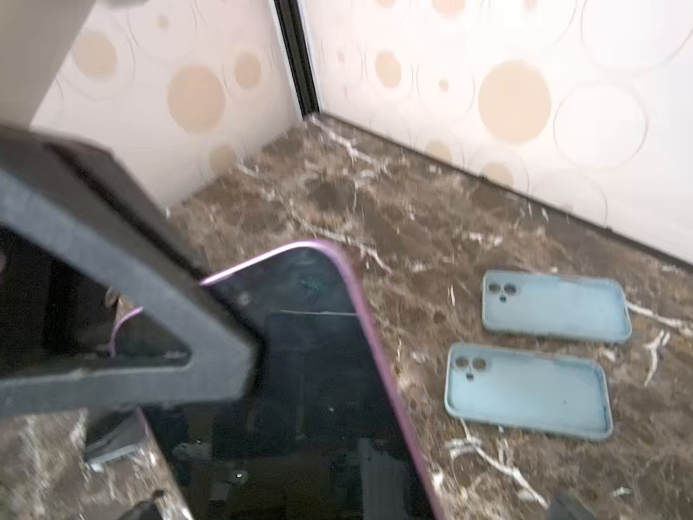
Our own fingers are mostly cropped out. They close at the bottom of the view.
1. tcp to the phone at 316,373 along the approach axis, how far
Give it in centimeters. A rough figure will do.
approximately 2 cm
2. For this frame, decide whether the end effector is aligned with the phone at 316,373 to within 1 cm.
no
